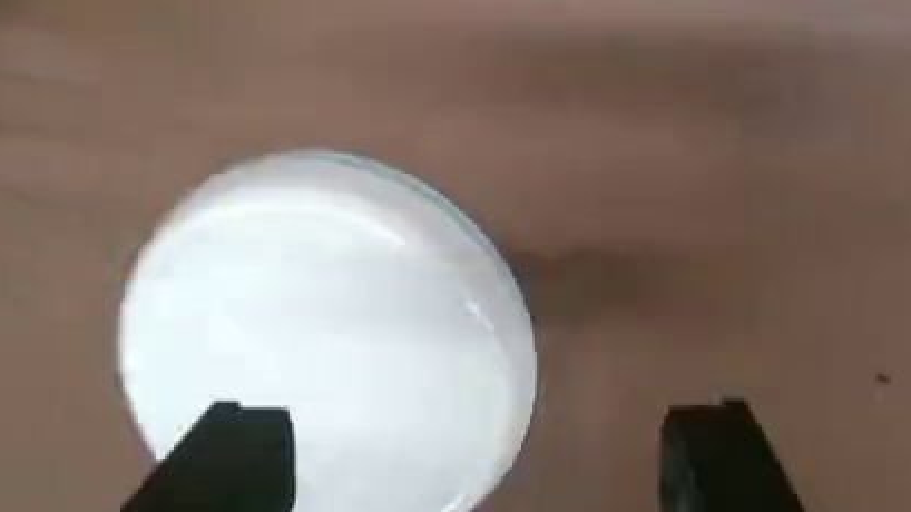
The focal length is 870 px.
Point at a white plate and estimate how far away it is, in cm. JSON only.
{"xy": [315, 283], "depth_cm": 33.2}
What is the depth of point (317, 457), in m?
0.359
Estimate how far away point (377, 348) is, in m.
0.340
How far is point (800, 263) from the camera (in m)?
0.338
